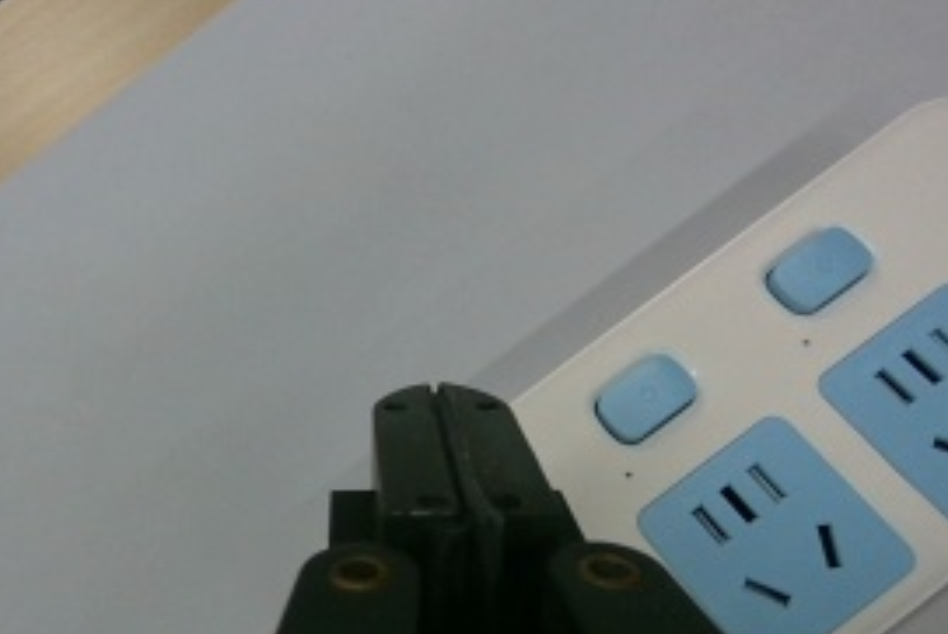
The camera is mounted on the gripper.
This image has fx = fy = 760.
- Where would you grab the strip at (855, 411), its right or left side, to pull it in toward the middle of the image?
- left
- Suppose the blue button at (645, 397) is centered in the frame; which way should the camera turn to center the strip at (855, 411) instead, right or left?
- right
